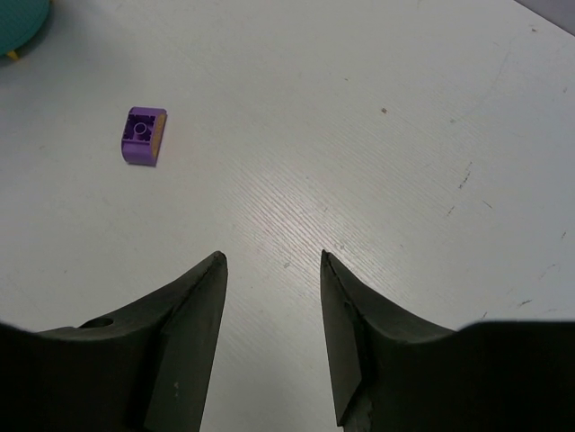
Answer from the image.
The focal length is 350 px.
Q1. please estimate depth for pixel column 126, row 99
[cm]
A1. 39.5

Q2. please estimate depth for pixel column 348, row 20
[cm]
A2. 41.3

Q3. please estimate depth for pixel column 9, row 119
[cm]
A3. 39.3

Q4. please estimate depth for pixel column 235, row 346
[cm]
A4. 32.4

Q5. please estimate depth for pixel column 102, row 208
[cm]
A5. 36.2

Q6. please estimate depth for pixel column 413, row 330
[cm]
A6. 7.1

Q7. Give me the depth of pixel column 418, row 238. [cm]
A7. 34.4

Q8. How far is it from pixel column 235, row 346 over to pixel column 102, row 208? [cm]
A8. 19.7

